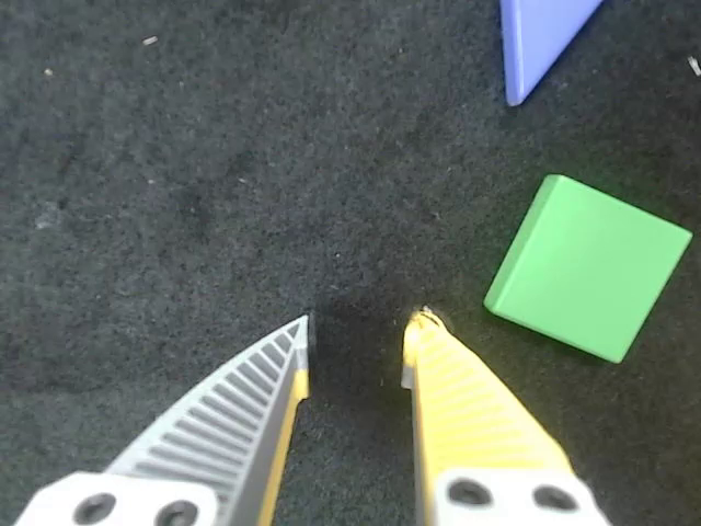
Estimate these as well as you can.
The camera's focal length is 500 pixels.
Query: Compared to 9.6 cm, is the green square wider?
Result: No.
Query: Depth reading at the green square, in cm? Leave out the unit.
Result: 12.7
